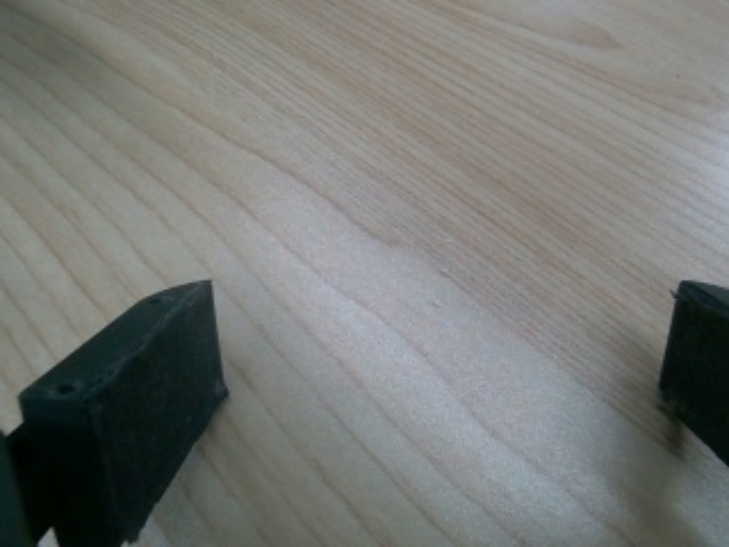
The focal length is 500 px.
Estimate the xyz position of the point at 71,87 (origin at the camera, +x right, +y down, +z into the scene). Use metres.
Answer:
(-0.081, -0.052, 0.143)

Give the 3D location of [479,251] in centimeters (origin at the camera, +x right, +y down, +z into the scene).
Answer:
(2.6, -0.5, 11.1)

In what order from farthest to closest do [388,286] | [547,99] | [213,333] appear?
[547,99] → [388,286] → [213,333]

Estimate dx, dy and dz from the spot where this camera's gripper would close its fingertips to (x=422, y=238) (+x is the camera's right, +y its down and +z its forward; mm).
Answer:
(-3, -15, 2)

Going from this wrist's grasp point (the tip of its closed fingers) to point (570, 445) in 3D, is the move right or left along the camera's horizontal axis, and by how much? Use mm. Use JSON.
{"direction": "right", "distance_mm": 22}

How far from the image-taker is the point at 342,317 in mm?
106

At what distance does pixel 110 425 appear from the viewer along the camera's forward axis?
6.0 centimetres

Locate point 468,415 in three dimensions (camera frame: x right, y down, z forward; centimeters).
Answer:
(2.0, 2.8, 9.5)

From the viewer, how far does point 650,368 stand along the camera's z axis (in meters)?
0.10

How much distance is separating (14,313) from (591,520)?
12.3 centimetres

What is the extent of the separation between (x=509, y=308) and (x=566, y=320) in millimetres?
12

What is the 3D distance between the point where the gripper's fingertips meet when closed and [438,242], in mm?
14

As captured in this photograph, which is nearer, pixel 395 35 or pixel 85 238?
pixel 85 238

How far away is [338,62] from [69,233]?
83mm

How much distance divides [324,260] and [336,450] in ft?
0.13

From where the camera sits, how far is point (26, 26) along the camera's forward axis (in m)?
0.16

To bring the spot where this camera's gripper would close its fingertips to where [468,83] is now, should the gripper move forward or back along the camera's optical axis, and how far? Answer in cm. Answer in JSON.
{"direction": "forward", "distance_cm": 2.4}

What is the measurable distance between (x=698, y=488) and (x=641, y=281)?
42 mm

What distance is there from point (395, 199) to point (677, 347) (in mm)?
67

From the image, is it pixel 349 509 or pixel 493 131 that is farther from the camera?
pixel 493 131

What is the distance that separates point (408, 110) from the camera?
5.21 inches

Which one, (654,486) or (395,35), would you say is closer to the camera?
(654,486)

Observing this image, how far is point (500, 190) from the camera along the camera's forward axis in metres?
0.12

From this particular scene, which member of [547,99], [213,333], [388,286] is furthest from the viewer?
[547,99]

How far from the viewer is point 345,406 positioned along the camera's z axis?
97mm

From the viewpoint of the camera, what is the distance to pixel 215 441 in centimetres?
9.6

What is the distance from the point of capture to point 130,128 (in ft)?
0.44
